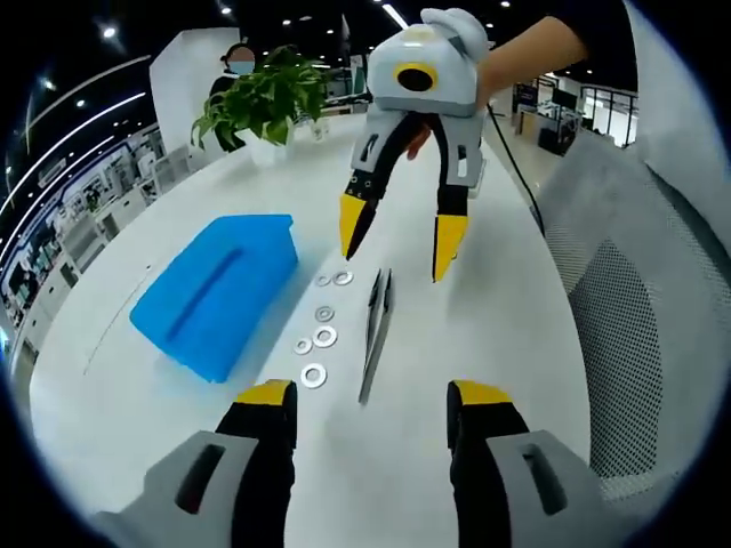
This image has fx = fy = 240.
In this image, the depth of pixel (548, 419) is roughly 11 centimetres.
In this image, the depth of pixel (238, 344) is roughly 17 centimetres.
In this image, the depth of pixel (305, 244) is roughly 28 centimetres.
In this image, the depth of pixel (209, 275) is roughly 24 centimetres.
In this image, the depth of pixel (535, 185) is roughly 242 centimetres.
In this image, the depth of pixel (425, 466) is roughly 10 centimetres.
